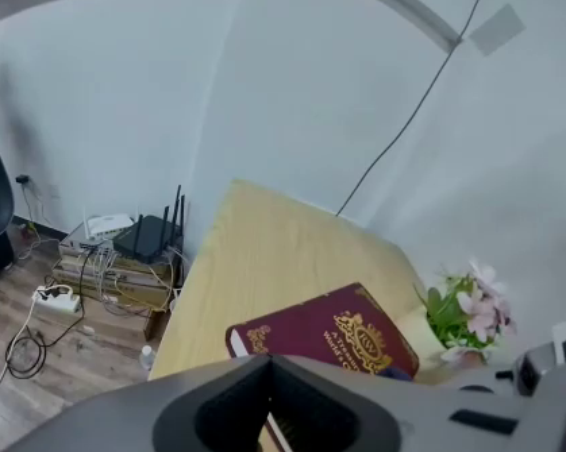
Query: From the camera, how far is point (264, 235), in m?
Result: about 0.383 m
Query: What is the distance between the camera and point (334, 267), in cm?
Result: about 39.8 cm
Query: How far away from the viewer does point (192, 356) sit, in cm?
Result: about 16.3 cm
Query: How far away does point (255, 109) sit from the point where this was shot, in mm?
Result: about 596 mm
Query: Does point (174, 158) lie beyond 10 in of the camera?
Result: yes
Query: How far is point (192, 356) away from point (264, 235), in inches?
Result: about 9.9 in
